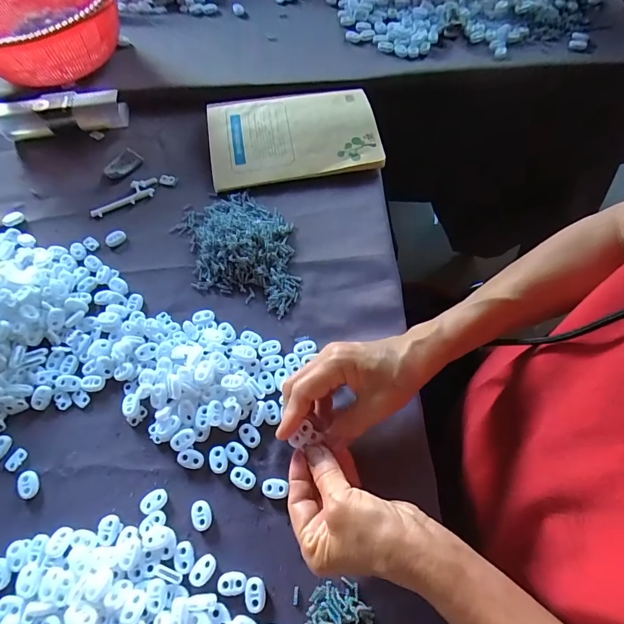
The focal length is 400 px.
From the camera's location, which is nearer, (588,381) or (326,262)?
(588,381)

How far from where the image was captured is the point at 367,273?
432 millimetres

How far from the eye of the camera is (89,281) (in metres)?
0.441

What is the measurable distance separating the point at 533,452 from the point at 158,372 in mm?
323

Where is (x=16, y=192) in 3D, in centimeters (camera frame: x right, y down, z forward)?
(-37.4, -15.1, 51.6)

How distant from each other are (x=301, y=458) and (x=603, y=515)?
195 mm

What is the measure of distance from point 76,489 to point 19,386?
116 mm

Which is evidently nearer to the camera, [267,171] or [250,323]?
[250,323]

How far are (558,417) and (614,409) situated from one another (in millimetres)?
41

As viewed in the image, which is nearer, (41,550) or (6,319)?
(41,550)

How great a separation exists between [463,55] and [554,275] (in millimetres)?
401

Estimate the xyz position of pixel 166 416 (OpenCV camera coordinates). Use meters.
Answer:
(-0.131, 0.095, 0.363)

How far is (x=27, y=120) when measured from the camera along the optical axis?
1.747 ft

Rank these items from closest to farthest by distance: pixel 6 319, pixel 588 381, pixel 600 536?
pixel 600 536
pixel 588 381
pixel 6 319

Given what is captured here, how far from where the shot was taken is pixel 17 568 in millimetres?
324

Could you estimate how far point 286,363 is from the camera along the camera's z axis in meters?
0.387

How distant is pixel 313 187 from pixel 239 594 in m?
0.416

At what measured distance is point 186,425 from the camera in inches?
14.23

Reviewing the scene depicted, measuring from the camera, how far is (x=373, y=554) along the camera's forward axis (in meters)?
0.243

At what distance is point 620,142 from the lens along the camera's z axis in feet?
2.077

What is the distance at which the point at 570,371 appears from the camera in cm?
27.7

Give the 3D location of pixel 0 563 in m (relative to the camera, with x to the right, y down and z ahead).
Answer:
(-0.251, 0.204, 0.327)

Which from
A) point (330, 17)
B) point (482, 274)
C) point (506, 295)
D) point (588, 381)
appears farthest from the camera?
point (482, 274)
